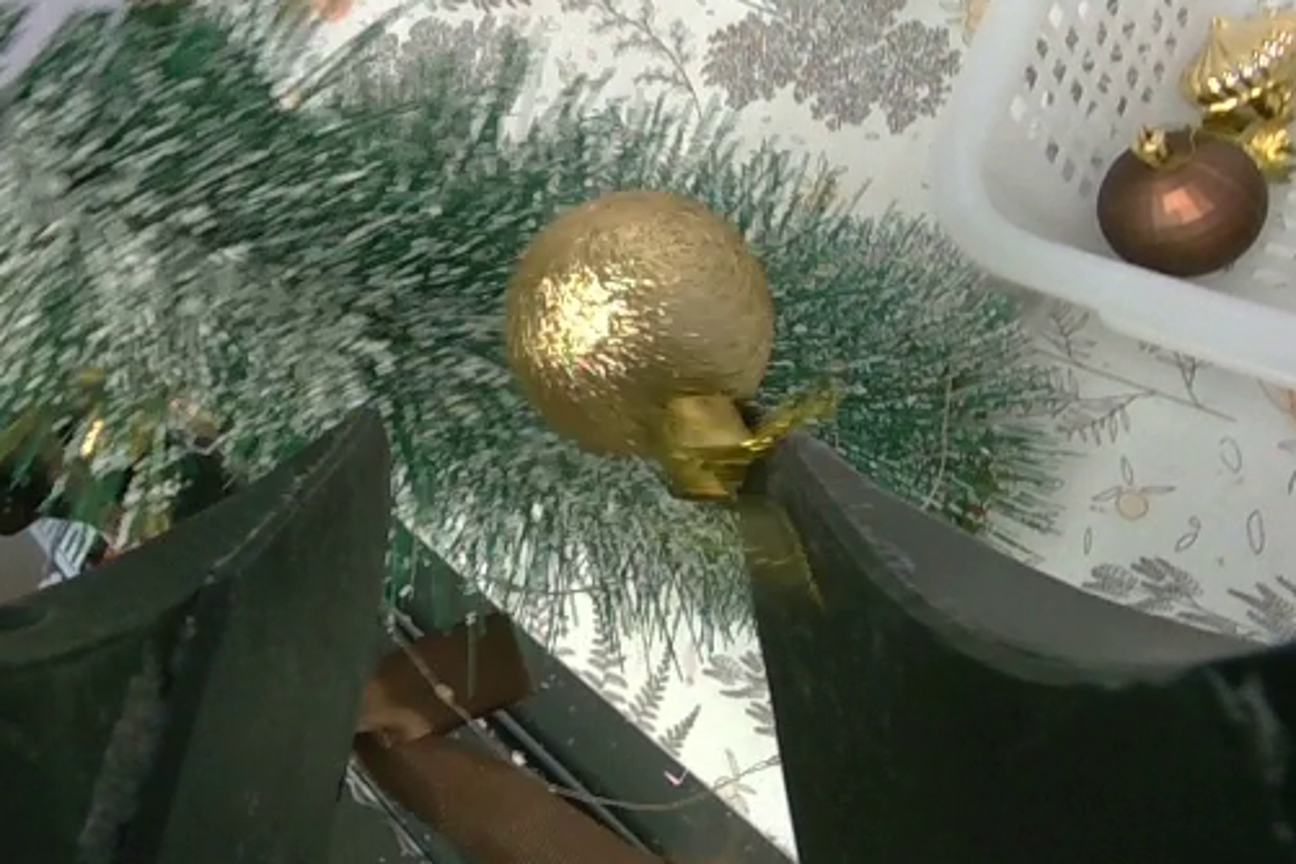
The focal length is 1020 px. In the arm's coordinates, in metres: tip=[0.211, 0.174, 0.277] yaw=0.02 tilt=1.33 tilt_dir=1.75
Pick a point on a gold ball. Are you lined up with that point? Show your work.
Gold ball: pixel (637, 296)
Where the gripper would land if it went straight down: (556, 437)
Offset right in the image ~ 0.015 m
Offset up in the image ~ 0.019 m
Image right, in the arm's axes = (cos(yaw), sin(yaw)) = (cos(0.02), sin(0.02)) = (1.000, 0.020)
Image up, in the arm's axes = (-sin(yaw), cos(yaw)) = (-0.020, 1.000)
Move = offset right * image right + offset up * image up = 0.015 * (1.000, 0.020) + 0.019 * (-0.020, 1.000) = (0.015, 0.019) m
New position = tip + move = (0.211, 0.174) + (0.015, 0.019) = (0.226, 0.193) m
Length of the move = sqrt(0.015**2 + 0.019**2) = 0.024 m
Lined up (within 0.02 m)? 0.024 >= 0.02, so no
